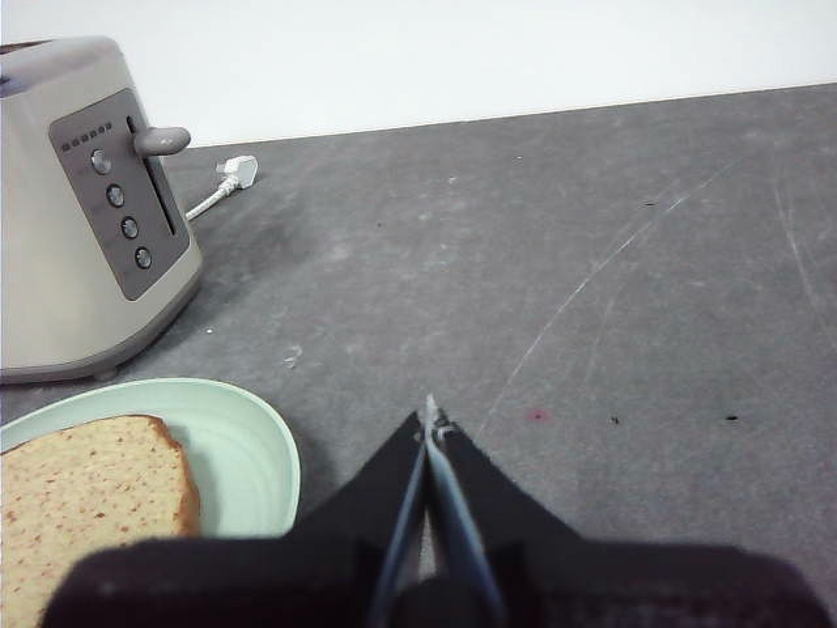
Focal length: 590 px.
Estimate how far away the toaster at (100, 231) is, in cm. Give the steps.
Real size ≈ 20.2 cm
Endpoints: (100, 38), (100, 373)
Apparent size = 373 - 38 = 335 px
Distance from the camera = focal length * real size / apparent size = 590 * 20.2 / 335 = 35.6 cm
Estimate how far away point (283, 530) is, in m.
0.240
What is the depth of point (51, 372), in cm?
35.9
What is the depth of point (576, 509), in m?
0.251
